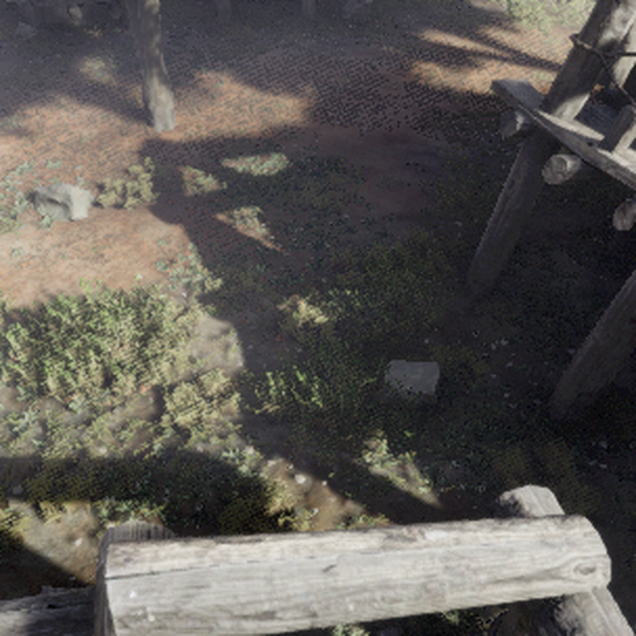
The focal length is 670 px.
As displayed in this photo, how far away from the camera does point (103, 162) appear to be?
11980 millimetres

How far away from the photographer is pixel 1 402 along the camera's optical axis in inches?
310

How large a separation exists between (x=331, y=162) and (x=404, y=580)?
397 inches

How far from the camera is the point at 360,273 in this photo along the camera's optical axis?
9.82 metres

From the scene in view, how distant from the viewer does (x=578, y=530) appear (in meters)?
3.50

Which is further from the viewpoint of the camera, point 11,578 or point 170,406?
point 170,406

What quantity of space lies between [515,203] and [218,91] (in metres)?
8.31

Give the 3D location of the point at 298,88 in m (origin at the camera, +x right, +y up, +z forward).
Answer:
(-0.40, 4.92, 14.49)

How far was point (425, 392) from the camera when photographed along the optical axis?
7.77 m

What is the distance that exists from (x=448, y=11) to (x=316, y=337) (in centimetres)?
1357

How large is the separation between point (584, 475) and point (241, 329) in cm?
454

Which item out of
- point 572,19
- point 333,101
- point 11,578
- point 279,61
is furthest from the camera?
point 572,19

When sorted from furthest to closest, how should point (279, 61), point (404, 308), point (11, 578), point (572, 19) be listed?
point (572, 19) > point (279, 61) > point (404, 308) > point (11, 578)

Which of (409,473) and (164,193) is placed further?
(164,193)

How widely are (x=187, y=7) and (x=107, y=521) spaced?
14.8 meters

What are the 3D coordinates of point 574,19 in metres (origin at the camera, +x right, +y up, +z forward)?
(7.22, 8.36, 18.60)

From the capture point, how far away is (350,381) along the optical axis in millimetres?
7525

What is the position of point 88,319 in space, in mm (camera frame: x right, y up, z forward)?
(-2700, -17, 8068)

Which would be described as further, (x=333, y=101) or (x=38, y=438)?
(x=333, y=101)

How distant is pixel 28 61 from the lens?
1484cm

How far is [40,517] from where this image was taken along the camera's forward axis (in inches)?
268

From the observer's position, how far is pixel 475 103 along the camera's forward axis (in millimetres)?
14365

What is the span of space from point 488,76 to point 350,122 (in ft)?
14.0
